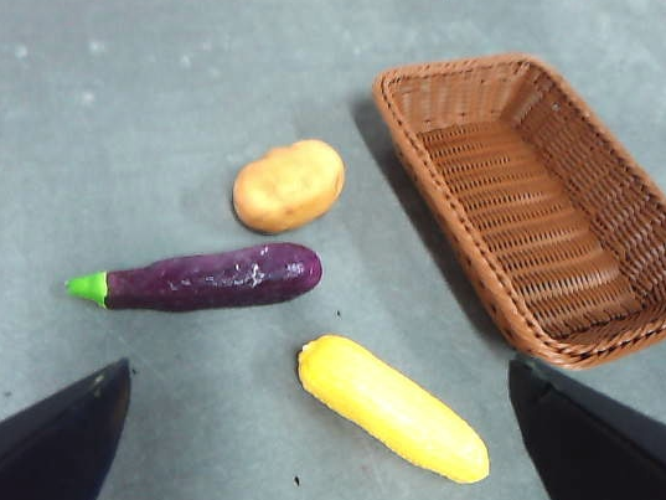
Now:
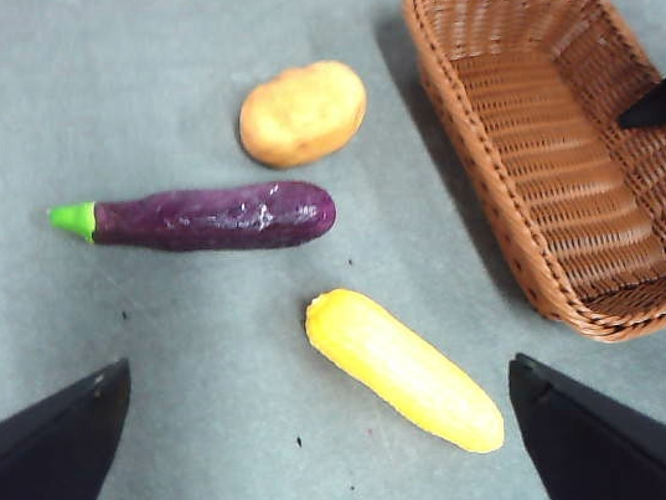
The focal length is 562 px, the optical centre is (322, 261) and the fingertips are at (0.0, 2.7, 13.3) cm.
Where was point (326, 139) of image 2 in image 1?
[310, 205]
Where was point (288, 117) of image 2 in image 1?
[275, 187]
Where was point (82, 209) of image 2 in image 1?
[96, 278]
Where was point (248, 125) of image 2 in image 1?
[240, 197]
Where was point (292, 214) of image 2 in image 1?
[281, 271]
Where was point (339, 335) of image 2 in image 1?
[328, 376]
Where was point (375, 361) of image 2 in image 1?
[362, 399]
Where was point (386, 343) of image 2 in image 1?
[371, 381]
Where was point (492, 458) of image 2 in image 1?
[482, 489]
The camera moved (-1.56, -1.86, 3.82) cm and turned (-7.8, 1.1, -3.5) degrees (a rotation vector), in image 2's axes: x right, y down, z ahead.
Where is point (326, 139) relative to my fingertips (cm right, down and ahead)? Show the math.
Match in image 1: (310, 205)
Lens distortion: small
Corrected for the turn = (310, 205) rotated by (7.8, -1.1, 3.5) degrees = (305, 125)
Parallax in x = 305 - 326 = -21 px
Pixels from centre = 305 - 322 = -17 px
Depth = (focal length * move right - pixels from centre * move ahead) / parallax = (562 * (-1.56) - (-17) * 3.82) / (-21) = (-876.72 - (-64.94)) / (-21) = -811.78 / (-21) = 38.7 cm
Right of the camera = (x - centre x) * depth / focal length = (326 - 322) * 38.7 / 562 = 0.3 cm
Down from the camera = (y - centre y) * depth / focal length = (139 - 261) * 38.7 / 562 = -8.4 cm
Offset = (right, down, depth) - fingertips = (0.3, -8.4, 38.7) - (0.0, 2.7, 13.3) = (0.3, -11.1, 25.4) cm
Is that point where the fingertips would close? no
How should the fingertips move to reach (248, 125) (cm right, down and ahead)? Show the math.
Match in image 1: (240, 197)
Lens distortion: small
Corrected for the turn = (240, 197) rotated by (7.8, -1.1, 3.5) degrees = (233, 112)
Parallax in x = 233 - 248 = -15 px
Pixels from centre = 233 - 322 = -89 px
Depth = (focal length * move right - pixels from centre * move ahead) / parallax = (562 * (-1.56) - (-89) * 3.82) / (-15) = (-876.72 - (-339.98)) / (-15) = -536.74 / (-15) = 35.8 cm
Right of the camera = (x - centre x) * depth / focal length = (248 - 322) * 35.8 / 562 = -4.7 cm
Down from the camera = (y - centre y) * depth / focal length = (125 - 261) * 35.8 / 562 = -8.7 cm
Offset = (right, down, depth) - fingertips = (-4.7, -8.7, 35.8) - (0.0, 2.7, 13.3) = (-4.7, -11.4, 22.5) cm
Is that point where the fingertips would close? no
